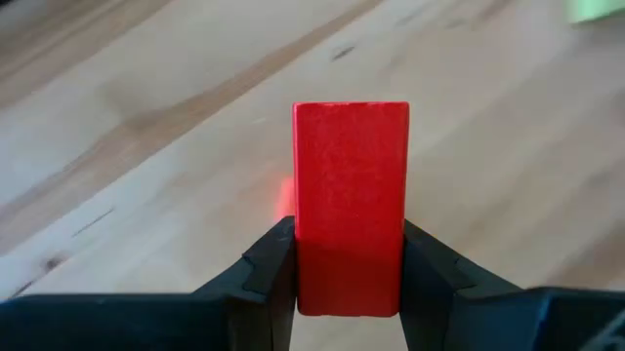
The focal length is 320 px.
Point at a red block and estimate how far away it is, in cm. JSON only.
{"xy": [350, 135], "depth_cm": 7.8}
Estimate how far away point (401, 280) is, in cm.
8.5
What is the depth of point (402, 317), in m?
0.09
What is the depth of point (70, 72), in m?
0.16
